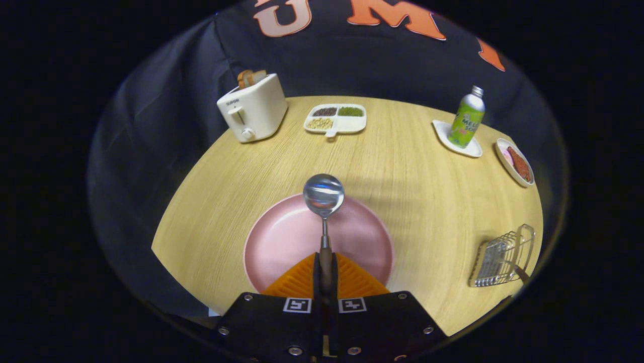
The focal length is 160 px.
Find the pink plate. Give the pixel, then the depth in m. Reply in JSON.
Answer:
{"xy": [282, 236], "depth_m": 0.237}

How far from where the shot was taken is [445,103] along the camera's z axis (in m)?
0.45

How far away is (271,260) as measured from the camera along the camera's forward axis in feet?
0.70

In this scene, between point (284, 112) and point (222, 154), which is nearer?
point (222, 154)

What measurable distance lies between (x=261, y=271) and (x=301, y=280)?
0.14 meters

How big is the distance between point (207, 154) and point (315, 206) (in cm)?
47.6

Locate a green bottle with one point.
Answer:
(468, 119)

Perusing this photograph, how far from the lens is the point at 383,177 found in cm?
30.2

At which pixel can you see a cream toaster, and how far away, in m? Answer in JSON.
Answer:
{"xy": [253, 108], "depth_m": 0.316}

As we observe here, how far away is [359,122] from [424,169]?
0.22m

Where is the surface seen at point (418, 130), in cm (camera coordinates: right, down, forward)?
(25.2, -18.1, 37.5)

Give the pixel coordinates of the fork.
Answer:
[518,271]

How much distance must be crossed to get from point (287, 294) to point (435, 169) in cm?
35.5

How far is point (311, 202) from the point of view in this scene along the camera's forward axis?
0.17m

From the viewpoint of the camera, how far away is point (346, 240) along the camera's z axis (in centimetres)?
22.8

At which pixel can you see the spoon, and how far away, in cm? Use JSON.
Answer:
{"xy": [323, 201], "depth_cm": 16.4}

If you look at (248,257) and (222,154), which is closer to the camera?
(248,257)

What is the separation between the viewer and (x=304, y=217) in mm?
254

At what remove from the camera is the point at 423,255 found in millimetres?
204

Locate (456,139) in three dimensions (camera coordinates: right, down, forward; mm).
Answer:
(332, -141, 304)

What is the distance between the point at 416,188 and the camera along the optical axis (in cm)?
27.6

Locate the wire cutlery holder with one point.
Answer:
(503, 257)

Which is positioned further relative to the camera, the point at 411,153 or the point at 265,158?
the point at 265,158
